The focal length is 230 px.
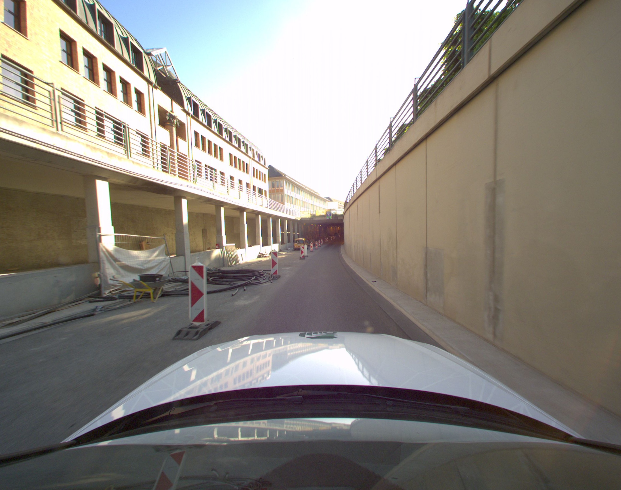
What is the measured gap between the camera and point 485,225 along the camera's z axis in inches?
130

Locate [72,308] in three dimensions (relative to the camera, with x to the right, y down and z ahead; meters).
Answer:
(-5.77, 1.51, 5.52)

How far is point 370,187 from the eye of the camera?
10.8 meters

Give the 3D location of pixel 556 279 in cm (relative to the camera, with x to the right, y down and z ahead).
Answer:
(243, 36, 234)

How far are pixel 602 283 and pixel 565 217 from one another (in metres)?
0.64

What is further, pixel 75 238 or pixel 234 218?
pixel 234 218

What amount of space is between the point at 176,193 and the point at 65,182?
3357 millimetres

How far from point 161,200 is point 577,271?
15.5 m

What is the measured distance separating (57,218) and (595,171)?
1566 cm

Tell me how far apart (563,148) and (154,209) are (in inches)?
745

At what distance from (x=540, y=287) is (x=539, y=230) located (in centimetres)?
62

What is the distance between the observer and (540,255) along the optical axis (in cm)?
250

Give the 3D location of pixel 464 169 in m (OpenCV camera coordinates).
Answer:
(2.42, -1.19, 3.76)

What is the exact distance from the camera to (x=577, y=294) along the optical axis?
216cm

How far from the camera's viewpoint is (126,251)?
7.96 metres

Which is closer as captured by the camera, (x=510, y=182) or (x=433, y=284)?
(x=510, y=182)

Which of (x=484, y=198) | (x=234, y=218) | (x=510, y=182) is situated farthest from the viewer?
(x=234, y=218)

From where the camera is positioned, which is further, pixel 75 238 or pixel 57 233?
pixel 75 238

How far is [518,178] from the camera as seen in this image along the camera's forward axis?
275 centimetres

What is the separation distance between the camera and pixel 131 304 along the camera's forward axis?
599 cm

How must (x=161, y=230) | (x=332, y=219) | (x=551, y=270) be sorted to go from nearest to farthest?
(x=551, y=270) < (x=161, y=230) < (x=332, y=219)

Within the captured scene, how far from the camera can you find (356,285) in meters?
8.50

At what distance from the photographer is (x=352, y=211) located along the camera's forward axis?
18463 mm
